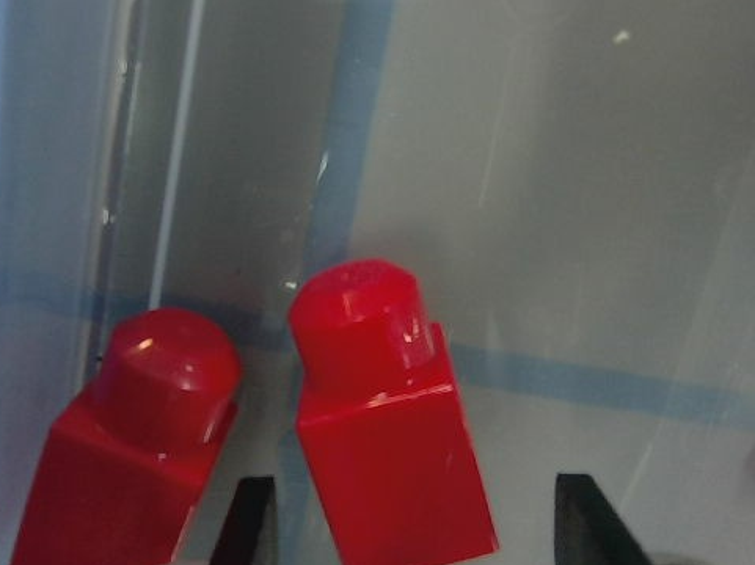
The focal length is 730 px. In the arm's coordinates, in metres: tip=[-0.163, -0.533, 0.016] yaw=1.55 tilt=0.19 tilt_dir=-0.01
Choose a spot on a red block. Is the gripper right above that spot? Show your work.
Red block: pixel (391, 459)
Where the gripper would land: (413, 511)
Offset right in the picture ≈ -0.005 m
Offset up in the picture ≈ 0.023 m
Picture right, in the arm's axes = (cos(yaw), sin(yaw)) = (cos(1.55), sin(1.55)) = (0.021, 1.000)
Picture up, in the arm's axes = (-sin(yaw), cos(yaw)) = (-1.000, 0.021)
Move = offset right × picture right + offset up × picture up = -0.005 × (0.021, 1.000) + 0.023 × (-1.000, 0.021) = (-0.023, -0.005) m
New position = tip + move = (-0.163, -0.533) + (-0.023, -0.005) = (-0.186, -0.538) m
Length of the move = √((-0.023)² + (-0.005)²) = 0.024 m
Lined up (within 0.02 m)? 0.024 ≥ 0.02, so no
